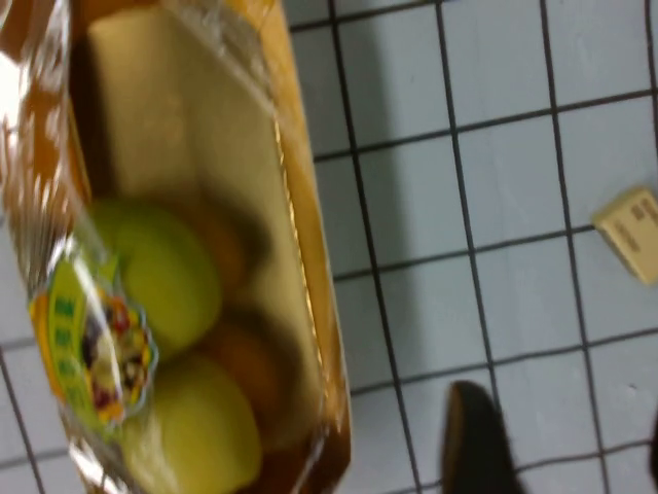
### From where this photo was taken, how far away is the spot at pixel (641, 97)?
27.9 cm

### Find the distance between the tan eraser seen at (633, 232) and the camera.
27.0 cm

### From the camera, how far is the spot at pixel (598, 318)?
28.2 cm

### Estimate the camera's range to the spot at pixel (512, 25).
26.7 cm

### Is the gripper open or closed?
The gripper looks open, with a gap between the dark fingers at the bottom edge.

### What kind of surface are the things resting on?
They are on a white tiled surface with dark grout lines.

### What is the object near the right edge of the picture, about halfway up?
It is a small tan block with dark printing on it, which looks like an eraser.

